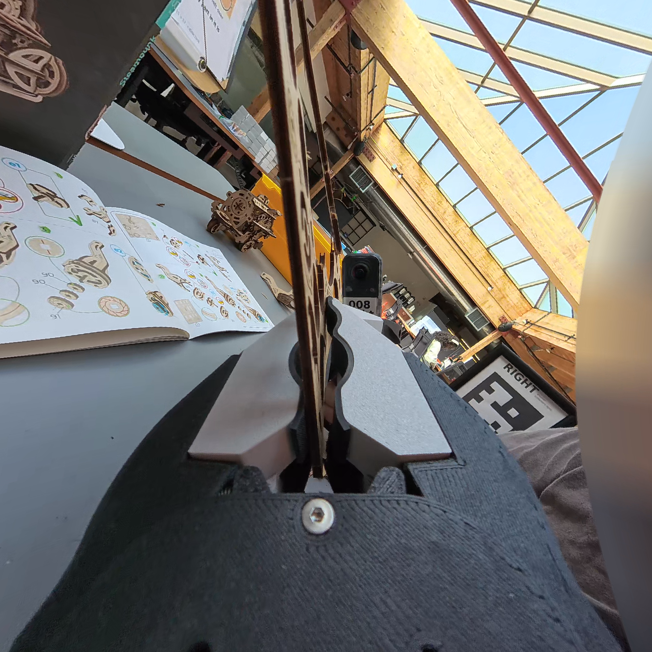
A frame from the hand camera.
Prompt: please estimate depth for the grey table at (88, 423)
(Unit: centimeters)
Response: Somewhere near 12.2 cm.

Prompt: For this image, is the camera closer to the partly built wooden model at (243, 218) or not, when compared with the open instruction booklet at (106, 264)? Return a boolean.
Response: False

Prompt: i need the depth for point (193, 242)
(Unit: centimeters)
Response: Somewhere near 32.2 cm.

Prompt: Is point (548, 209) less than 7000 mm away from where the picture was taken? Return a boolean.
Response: True

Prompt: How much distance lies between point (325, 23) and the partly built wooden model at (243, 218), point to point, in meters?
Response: Looks like 5.199 m.

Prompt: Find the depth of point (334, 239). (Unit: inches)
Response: Depth: 7.6 in.

